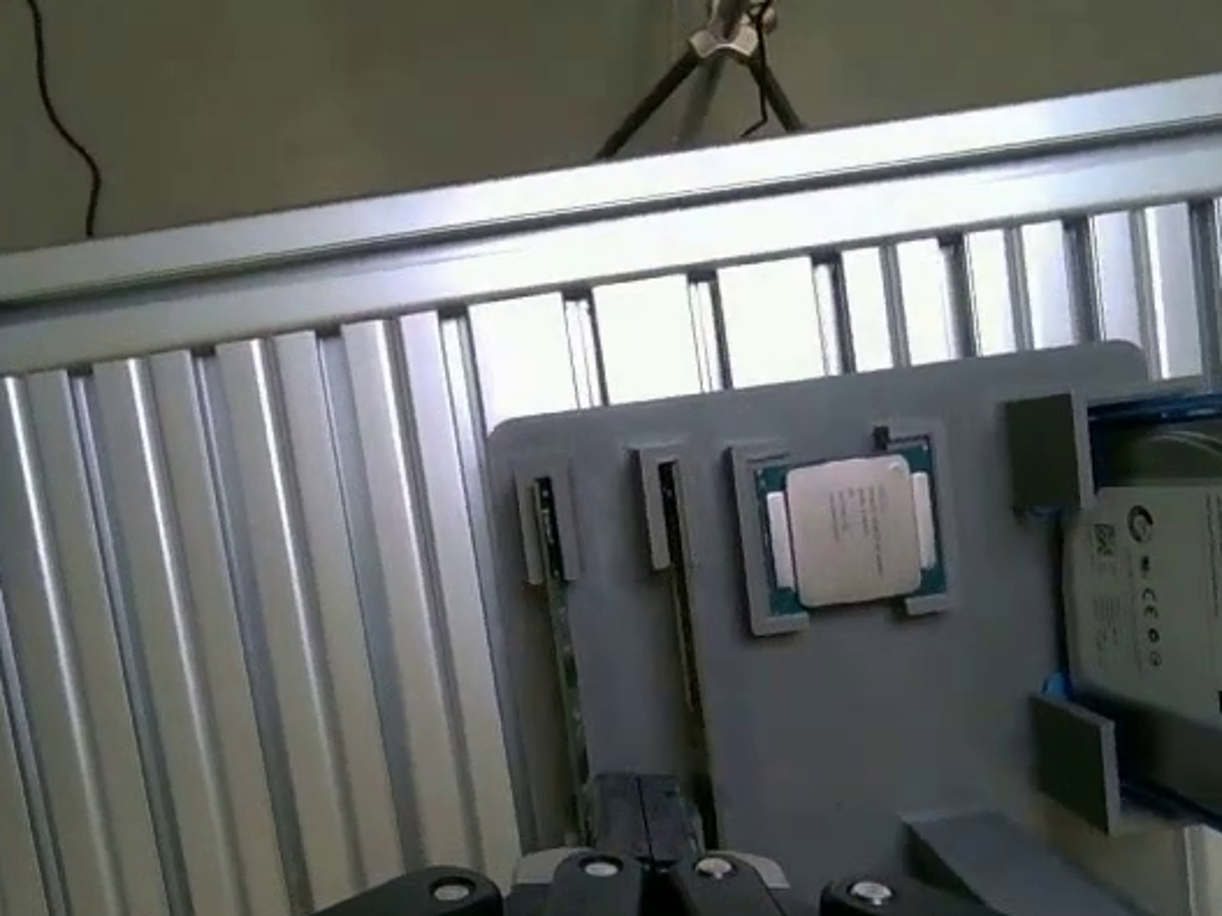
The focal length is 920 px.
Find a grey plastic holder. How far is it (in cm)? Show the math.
Pixel: (838, 722)
Opposite edges: (504, 671), (1056, 601)
Span in the image = sqrt((1056 - 504)^2 + (671 - 601)^2) = 556 px
True span ≈ 17.8 cm
Distance = focal length * true span / span in the image = 920 * 17.8 / 556 = 29.5 cm
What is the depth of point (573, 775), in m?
0.282
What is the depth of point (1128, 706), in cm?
25.6
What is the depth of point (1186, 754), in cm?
23.6
